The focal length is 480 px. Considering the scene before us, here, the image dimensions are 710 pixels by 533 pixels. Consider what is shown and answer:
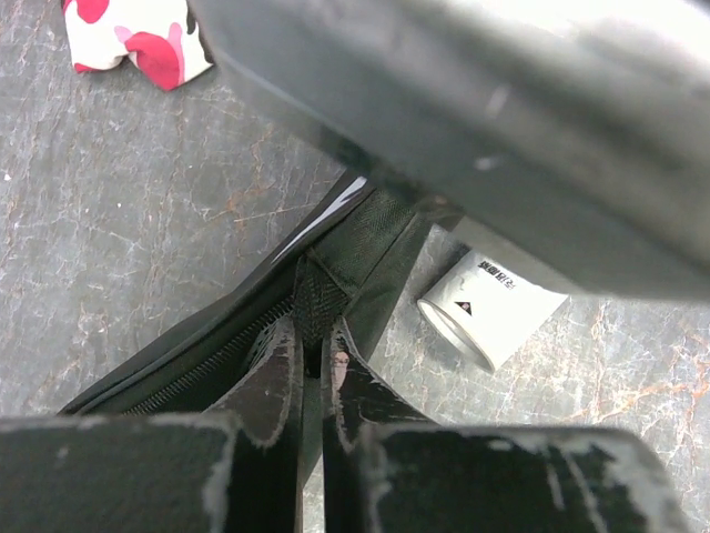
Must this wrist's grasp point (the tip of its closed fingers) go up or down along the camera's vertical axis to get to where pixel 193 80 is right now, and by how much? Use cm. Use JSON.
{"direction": "up", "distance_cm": 17.0}

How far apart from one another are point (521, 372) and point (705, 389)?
128 mm

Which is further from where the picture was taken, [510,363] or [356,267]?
[510,363]

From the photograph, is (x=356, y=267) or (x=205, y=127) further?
(x=205, y=127)

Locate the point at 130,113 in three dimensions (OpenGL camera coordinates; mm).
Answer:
(-182, 123, -375)

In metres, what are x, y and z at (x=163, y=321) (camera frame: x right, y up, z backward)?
(-0.143, -0.041, -0.348)

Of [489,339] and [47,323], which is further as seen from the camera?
[47,323]

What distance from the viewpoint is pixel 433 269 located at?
363 mm

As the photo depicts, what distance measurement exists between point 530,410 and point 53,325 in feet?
1.17

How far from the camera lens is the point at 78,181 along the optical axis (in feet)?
1.19

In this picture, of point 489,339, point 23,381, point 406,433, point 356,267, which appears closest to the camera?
point 406,433

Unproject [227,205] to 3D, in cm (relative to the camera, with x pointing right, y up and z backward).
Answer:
(-9.8, 4.7, -36.5)

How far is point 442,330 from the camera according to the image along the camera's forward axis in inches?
13.82

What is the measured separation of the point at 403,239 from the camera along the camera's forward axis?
145 millimetres

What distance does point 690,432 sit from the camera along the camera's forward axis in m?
0.35

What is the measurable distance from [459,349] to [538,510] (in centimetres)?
32.8

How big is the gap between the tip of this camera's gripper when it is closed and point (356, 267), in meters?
0.02

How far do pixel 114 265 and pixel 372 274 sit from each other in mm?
283

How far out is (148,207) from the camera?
36.2 centimetres

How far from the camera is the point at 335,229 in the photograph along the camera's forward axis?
141 mm

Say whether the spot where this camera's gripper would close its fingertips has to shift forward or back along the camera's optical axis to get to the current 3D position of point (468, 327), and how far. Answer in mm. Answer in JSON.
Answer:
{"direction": "forward", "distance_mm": 142}

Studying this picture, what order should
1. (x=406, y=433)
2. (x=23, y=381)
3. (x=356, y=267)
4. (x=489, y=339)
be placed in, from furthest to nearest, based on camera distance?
1. (x=23, y=381)
2. (x=489, y=339)
3. (x=356, y=267)
4. (x=406, y=433)

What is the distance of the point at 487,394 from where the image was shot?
1.143 ft

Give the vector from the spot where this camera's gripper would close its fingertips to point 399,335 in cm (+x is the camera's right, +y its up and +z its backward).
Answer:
(4.5, -3.1, -20.4)

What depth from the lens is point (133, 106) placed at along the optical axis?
376 millimetres

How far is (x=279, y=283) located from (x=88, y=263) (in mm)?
279
